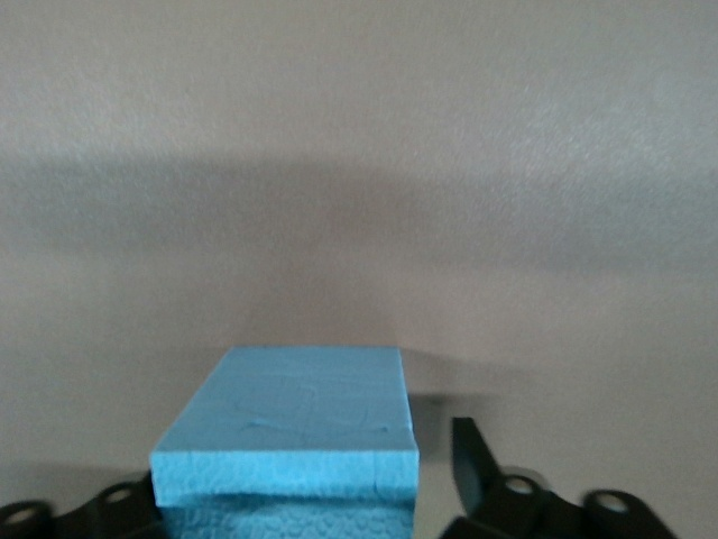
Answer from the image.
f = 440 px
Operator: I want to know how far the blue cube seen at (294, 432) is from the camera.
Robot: 10.1 cm
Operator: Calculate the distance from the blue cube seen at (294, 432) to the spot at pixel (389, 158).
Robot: 8.6 cm
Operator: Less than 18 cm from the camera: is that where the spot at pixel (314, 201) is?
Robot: yes
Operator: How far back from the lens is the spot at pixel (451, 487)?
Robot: 16.3 cm
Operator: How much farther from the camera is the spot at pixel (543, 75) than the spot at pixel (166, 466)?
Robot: 3.8 cm
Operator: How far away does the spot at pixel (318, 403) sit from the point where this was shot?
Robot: 11.5 cm
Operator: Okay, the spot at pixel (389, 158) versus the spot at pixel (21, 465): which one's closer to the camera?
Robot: the spot at pixel (389, 158)
